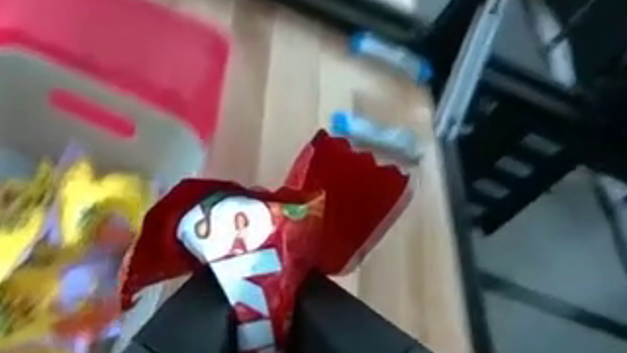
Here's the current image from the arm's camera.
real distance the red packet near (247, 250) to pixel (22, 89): 31.3cm
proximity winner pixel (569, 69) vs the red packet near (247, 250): the red packet near (247, 250)
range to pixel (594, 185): 269.2cm
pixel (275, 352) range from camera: 8.9cm
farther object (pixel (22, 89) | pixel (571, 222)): pixel (571, 222)
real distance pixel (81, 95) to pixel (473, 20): 44.6cm
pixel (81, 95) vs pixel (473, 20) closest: pixel (81, 95)
